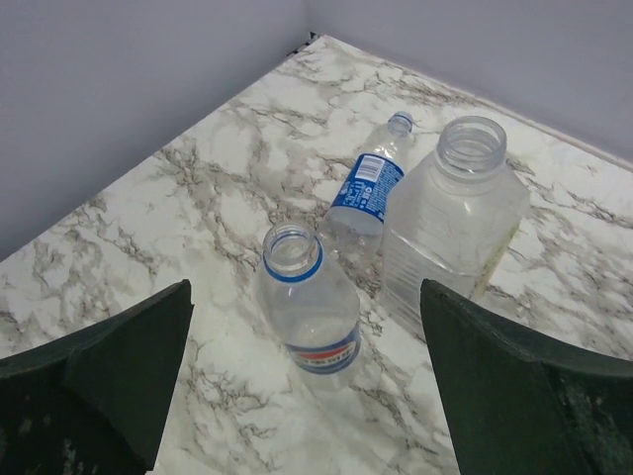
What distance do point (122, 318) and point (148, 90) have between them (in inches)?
21.75

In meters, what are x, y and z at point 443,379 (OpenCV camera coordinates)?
(0.039, 0.044, 0.122)

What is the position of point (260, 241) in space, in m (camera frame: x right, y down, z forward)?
(-0.072, 0.002, 0.472)

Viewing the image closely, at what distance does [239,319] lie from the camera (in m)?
0.422

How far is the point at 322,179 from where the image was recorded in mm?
512

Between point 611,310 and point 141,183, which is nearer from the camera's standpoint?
point 611,310

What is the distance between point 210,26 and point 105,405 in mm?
620

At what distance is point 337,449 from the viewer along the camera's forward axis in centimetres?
34.4

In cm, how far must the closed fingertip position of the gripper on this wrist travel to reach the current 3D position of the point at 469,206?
13.2

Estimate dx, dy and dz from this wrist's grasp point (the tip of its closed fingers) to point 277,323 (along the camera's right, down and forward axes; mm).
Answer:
(-19, 29, 77)

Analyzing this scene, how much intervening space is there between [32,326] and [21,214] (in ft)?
0.563

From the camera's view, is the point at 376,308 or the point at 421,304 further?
the point at 376,308

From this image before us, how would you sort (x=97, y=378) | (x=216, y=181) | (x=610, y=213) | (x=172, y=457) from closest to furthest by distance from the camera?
(x=97, y=378)
(x=172, y=457)
(x=610, y=213)
(x=216, y=181)

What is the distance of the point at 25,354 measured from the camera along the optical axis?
0.276 ft

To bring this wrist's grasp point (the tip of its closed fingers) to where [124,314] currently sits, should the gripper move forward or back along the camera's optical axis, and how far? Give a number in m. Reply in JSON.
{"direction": "back", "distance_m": 0.039}

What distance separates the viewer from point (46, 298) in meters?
0.469

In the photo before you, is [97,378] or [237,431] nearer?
[97,378]

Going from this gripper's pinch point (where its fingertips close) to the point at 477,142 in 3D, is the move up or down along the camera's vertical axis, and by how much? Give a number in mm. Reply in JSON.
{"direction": "up", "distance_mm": 75}

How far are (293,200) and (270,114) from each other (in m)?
0.176

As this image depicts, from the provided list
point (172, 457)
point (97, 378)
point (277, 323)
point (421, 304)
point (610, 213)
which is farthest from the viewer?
point (610, 213)

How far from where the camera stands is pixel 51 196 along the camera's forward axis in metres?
0.542

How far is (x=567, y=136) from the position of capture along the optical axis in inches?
19.70

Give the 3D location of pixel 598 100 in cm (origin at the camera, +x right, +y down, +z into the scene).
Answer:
(33.1, -16.6, 45.3)

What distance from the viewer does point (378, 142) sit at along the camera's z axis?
490 mm

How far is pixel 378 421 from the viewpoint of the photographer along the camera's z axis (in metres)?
0.352

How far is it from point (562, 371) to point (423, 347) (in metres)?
0.337

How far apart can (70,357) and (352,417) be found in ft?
1.051
